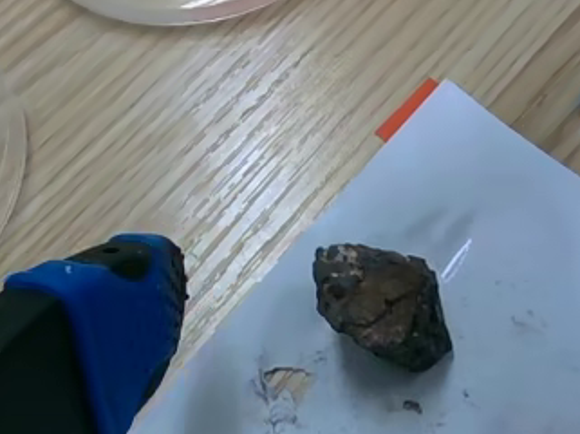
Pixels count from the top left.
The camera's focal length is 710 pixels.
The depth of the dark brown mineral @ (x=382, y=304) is 0.118 meters.
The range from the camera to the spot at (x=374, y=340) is 0.117 meters.
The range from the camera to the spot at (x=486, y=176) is 0.147 meters.
